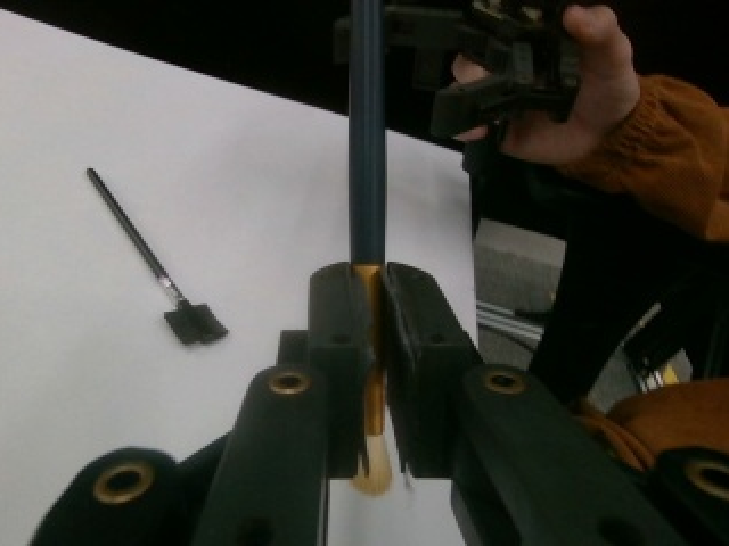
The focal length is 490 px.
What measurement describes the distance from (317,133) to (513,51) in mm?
219

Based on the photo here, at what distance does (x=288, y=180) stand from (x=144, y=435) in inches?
8.96

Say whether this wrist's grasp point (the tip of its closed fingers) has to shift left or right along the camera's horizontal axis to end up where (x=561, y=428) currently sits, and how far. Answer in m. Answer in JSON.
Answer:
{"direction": "right", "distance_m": 0.021}

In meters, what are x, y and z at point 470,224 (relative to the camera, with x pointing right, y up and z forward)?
(0.084, 0.039, 0.404)

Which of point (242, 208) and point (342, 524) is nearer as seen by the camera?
point (342, 524)

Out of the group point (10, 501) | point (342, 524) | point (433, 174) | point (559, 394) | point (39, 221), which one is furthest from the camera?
point (559, 394)

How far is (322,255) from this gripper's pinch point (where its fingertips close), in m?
0.210

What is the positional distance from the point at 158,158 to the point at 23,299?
6.13 inches

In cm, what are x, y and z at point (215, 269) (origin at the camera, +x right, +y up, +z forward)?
(-8.7, 0.2, 28.2)

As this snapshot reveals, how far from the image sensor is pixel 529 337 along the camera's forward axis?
1.296m

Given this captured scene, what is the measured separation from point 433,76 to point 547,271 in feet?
4.447

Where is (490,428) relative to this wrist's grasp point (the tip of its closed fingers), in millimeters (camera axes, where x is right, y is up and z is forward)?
(13, -10, -58)

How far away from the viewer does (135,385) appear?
0.212m

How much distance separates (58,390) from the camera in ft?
0.651

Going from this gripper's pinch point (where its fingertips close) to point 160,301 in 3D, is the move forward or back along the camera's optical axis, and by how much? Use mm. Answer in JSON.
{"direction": "forward", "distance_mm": 139}

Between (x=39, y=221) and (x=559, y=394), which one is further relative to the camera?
(x=559, y=394)

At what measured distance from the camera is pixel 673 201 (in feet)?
1.118

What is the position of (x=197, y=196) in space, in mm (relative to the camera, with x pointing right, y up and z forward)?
(-114, 52, 327)

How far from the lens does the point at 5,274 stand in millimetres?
232

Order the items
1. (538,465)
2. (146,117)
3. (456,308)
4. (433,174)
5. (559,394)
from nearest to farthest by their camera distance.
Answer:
(538,465) < (456,308) < (146,117) < (433,174) < (559,394)

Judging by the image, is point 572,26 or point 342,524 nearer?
point 342,524

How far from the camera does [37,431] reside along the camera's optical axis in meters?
0.184

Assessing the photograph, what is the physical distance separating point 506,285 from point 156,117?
1.220 metres

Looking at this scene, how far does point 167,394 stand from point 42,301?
8.2 cm

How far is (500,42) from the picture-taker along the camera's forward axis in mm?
286

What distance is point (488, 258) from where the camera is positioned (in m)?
1.538

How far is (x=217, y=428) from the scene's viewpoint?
21.0 centimetres
